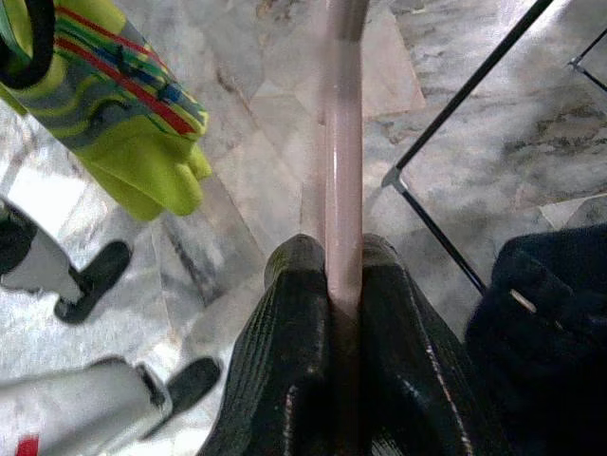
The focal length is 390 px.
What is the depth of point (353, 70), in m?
0.070
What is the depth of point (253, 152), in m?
0.841
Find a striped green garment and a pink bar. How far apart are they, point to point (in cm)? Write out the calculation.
Striped green garment: at (122, 105), depth ≈ 32.5 cm
Pink bar: at (341, 143), depth ≈ 7.0 cm
Difference in the image plane ≈ 18.0 cm
Depth difference = 32.5 − 7.0 = 25.5 cm
Distance = √(difference in the image plane² + depth difference²) = √(18.0² + 25.5²) = 31.2 cm
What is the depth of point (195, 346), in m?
0.707
